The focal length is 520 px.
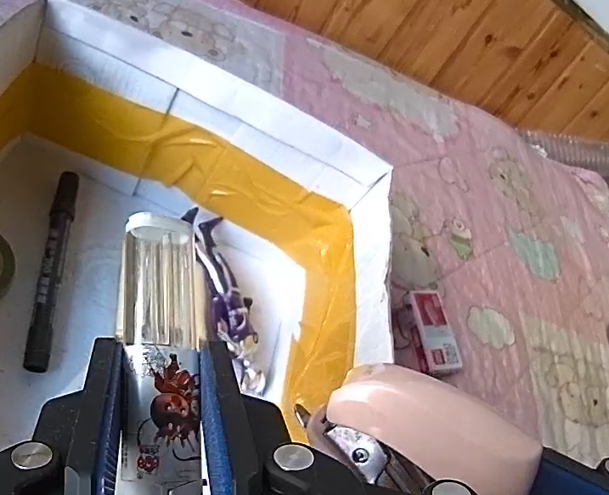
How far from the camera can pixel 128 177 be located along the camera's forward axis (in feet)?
1.080

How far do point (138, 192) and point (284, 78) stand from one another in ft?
0.824

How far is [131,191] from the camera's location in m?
0.338

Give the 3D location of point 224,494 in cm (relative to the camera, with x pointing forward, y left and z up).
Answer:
(7.9, 1.1, -4.1)

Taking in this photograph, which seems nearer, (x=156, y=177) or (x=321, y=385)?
(x=321, y=385)

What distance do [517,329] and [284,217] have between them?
12.04 inches

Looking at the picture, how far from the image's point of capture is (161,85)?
0.275 meters

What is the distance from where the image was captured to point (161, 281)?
12.2cm

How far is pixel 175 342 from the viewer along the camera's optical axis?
116mm

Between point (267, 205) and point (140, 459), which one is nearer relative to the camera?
point (140, 459)

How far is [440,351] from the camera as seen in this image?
403 millimetres

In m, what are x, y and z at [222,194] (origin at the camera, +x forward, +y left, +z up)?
(0.332, 0.052, 0.034)

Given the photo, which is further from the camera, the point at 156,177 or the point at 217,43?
the point at 217,43

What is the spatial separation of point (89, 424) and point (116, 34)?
0.763 ft

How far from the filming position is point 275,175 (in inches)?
12.39

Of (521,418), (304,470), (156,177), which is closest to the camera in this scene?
(304,470)

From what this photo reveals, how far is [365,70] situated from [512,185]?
251 mm

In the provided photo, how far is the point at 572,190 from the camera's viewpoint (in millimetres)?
805

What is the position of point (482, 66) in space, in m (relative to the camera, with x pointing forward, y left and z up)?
(0.697, -0.271, 0.249)

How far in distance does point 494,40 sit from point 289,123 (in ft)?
1.691

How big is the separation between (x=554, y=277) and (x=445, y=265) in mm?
217

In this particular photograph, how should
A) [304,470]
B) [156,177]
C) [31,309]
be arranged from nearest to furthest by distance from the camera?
[304,470] < [31,309] < [156,177]

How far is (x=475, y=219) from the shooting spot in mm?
570
